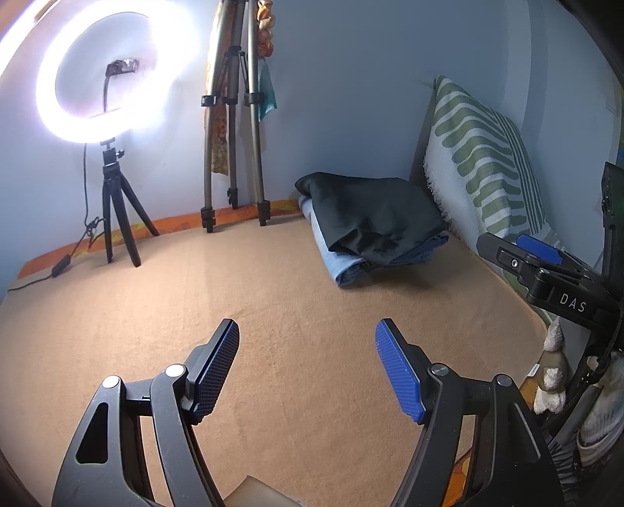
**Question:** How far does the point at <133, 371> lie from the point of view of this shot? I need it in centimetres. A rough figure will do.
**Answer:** 20 centimetres

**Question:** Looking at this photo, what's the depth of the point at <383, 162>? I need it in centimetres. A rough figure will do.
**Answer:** 62 centimetres

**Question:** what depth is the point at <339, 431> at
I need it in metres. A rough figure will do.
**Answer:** 0.19 metres

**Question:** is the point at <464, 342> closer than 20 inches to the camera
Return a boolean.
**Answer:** true

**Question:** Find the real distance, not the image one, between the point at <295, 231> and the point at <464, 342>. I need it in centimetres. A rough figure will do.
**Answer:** 36 centimetres

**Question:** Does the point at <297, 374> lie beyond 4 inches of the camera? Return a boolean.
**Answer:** true

